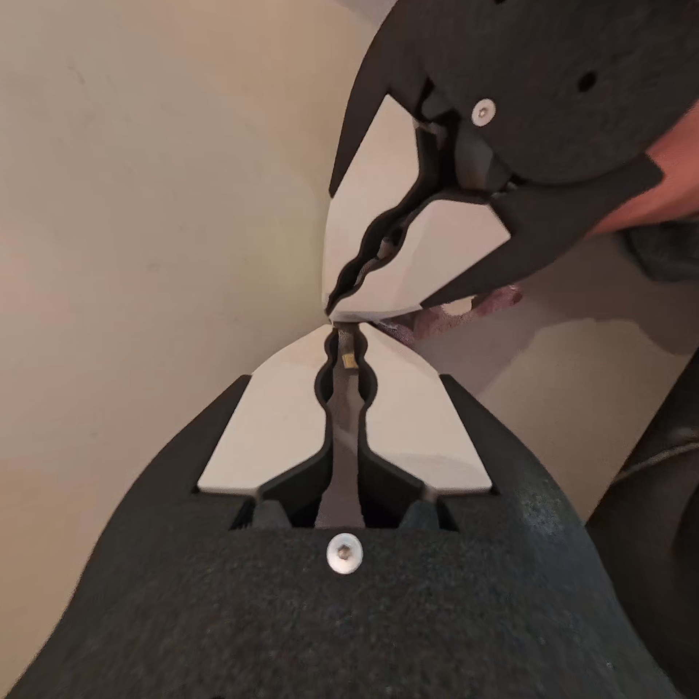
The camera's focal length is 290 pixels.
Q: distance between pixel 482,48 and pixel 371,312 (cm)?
about 9 cm
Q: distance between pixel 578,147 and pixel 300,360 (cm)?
about 10 cm
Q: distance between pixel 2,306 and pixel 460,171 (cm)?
about 24 cm
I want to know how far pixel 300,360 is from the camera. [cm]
about 10 cm
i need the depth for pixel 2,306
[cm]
about 16 cm
